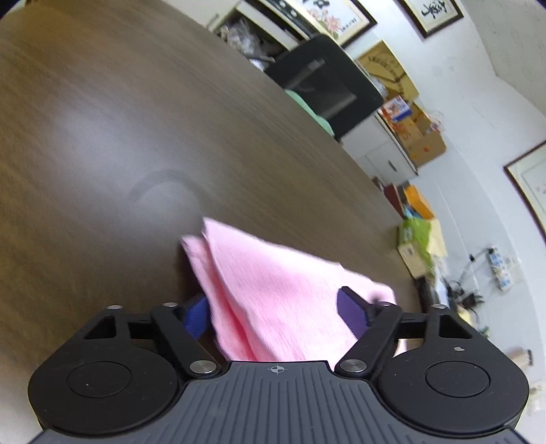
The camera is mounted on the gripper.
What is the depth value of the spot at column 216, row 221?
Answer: ~7.6 inches
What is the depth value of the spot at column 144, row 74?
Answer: ~7.7 inches
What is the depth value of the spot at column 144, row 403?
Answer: ~1.7 inches
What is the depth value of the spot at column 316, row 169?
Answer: ~14.9 inches
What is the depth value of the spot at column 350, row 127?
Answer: ~38.8 inches
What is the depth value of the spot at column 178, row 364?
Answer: ~2.5 inches
